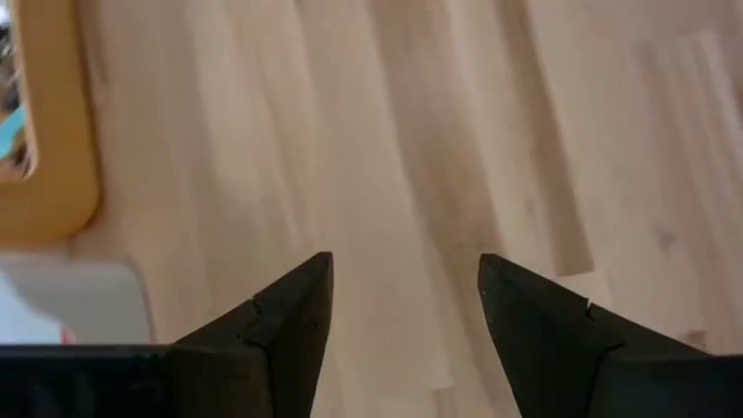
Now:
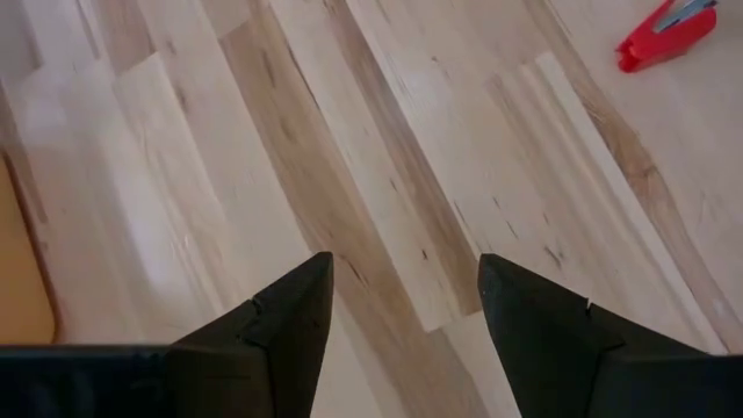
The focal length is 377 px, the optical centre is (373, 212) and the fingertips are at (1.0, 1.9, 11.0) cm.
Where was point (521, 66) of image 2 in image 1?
[680, 39]
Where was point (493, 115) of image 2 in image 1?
[636, 84]
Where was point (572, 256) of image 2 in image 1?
[683, 239]
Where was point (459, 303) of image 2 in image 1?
[554, 263]
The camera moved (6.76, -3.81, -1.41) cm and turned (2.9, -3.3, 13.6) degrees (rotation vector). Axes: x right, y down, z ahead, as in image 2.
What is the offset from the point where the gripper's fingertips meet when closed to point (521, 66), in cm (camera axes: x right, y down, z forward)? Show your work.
Match in image 1: (680, 39)
Lens distortion: small
With the camera's turn undone = (680, 39) rotated by (-2.9, 3.3, -13.6) degrees = (660, -16)
Shift in x = 660 - 521 = 139 px
Pixels from centre = 660 - 373 = 287 px
Depth = (focal length * move right - pixels from centre * move ahead) / shift = (377 * 6.76 - 287 * (-1.41)) / 139 = (2548.52 - (-404.67)) / 139 = 2953.19 / 139 = 21.2 cm
Right of the camera = (x - centre x) * depth / focal length = (521 - 373) * 21.2 / 377 = 8.3 cm
Down from the camera = (y - centre y) * depth / focal length = (66 - 212) * 21.2 / 377 = -8.2 cm
From the fingertips = (right, down, depth) - fingertips = (8.3, -8.2, 21.2) - (1.0, 1.9, 11.0) = (7.3, -10.1, 10.2) cm
Between the fingers? no
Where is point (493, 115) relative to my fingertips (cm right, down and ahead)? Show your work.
Match in image 1: (636, 84)
Lens distortion: small
With the camera's turn undone = (636, 84) rotated by (-2.9, 3.3, -13.6) degrees = (627, 39)
Shift in x = 627 - 493 = 134 px
Pixels from centre = 627 - 373 = 254 px
Depth = (focal length * move right - pixels from centre * move ahead) / shift = (377 * 6.76 - 254 * (-1.41)) / 134 = (2548.52 - (-358.14)) / 134 = 2906.66 / 134 = 21.7 cm
Right of the camera = (x - centre x) * depth / focal length = (493 - 373) * 21.7 / 377 = 6.9 cm
Down from the camera = (y - centre y) * depth / focal length = (115 - 212) * 21.7 / 377 = -5.6 cm
From the fingertips = (right, down, depth) - fingertips = (6.9, -5.6, 21.7) - (1.0, 1.9, 11.0) = (5.9, -7.5, 10.7) cm
Between the fingers? no
